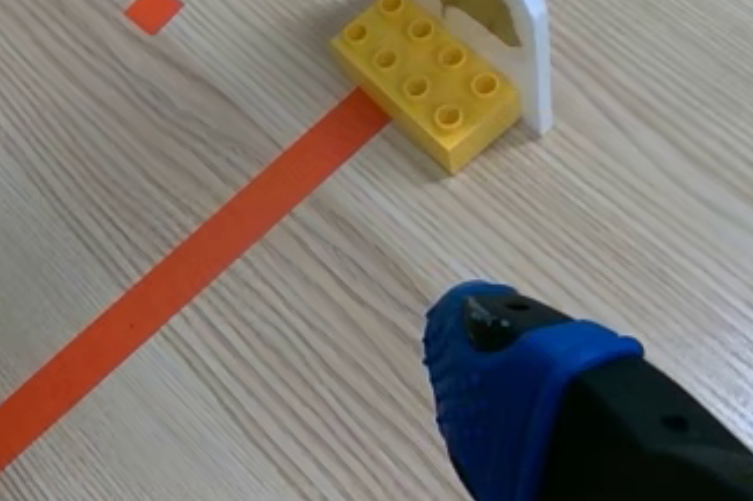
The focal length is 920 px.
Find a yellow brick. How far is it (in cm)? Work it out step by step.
Pixel: (432, 85)
Opposite edges: (367, 13), (490, 140)
Size in pixels = sqrt((490 - 367)^2 + (140 - 13)^2) = 177 px
Physical size ≈ 6.5 cm
Depth = focal length * physical size / size in pixels = 920 * 6.5 / 177 = 33.8 cm
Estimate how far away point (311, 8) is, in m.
0.362
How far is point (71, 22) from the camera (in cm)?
38.7
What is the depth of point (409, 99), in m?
0.314
